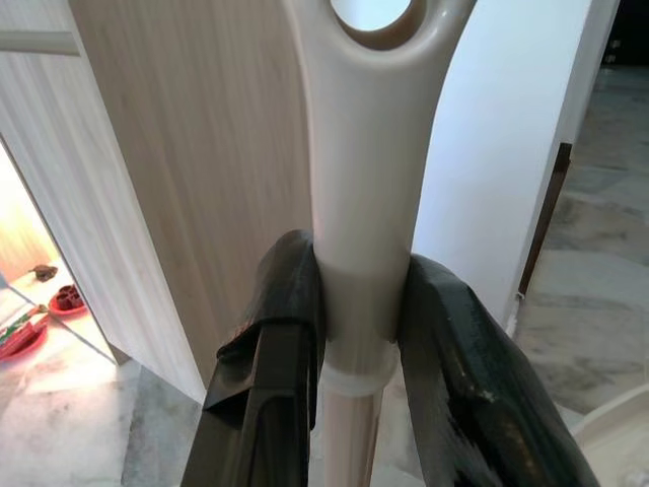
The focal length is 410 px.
Let me know the depth of the spot at pixel <393, 201>. [centimeters] A rough figure will do. Reply in plain English.
The camera depth at the spot at pixel <393, 201> is 7 centimetres.
Which is the far one, the spot at pixel <71, 142> or the white broom handle @ <360, 202>? Reply in plain English.
Looking at the spot at pixel <71, 142> and the white broom handle @ <360, 202>, the one further back is the spot at pixel <71, 142>.
checking depth order, the spot at pixel <342, 123> or the spot at pixel <136, 167> nearer the camera? Reply in plain English.
Between the spot at pixel <342, 123> and the spot at pixel <136, 167>, the lens is nearest to the spot at pixel <342, 123>.
distance from camera to the spot at pixel <543, 392>? [centimeters] A rough figure will do. Reply in plain English.
The estimated depth of the spot at pixel <543, 392> from the camera is 7 centimetres.
